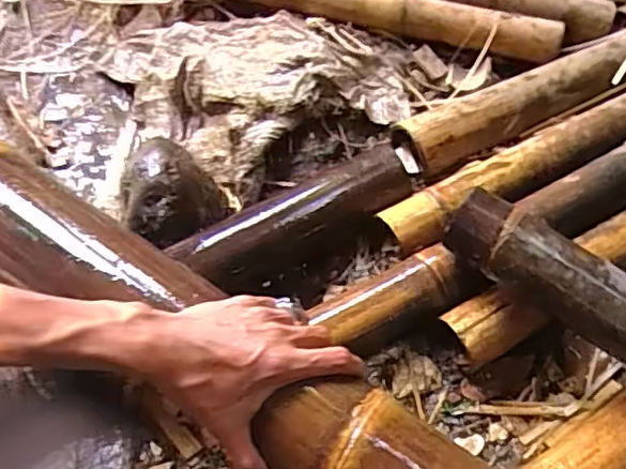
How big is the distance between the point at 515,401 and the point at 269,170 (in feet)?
1.302

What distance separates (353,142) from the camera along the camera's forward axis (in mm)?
794

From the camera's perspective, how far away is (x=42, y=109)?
93.0cm

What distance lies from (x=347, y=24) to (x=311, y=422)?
0.632 m

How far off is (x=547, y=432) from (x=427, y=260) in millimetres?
219

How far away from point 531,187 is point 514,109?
11.2 cm

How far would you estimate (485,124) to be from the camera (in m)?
0.746

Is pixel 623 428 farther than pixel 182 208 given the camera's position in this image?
No

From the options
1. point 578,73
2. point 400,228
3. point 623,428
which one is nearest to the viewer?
point 623,428

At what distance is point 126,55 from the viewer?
94.8 centimetres

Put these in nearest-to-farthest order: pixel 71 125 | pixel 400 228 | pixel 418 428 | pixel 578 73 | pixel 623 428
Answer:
1. pixel 418 428
2. pixel 623 428
3. pixel 400 228
4. pixel 578 73
5. pixel 71 125

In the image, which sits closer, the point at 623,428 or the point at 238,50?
the point at 623,428

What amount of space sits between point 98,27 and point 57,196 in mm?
509

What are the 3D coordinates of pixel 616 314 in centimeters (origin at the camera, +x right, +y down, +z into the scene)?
(26.9, 7.0, 51.3)

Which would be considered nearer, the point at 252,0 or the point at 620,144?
the point at 620,144

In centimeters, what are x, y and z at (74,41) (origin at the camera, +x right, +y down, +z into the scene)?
(-35.3, -28.6, 101.2)

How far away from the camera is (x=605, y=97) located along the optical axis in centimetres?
78.8

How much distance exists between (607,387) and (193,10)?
30.89 inches

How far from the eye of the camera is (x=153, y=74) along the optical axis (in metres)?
0.901

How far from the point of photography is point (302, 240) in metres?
0.695

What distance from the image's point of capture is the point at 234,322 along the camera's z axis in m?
0.458

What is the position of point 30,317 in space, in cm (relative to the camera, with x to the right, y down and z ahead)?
(-16.8, 5.1, 39.2)

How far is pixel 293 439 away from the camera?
1.431 feet
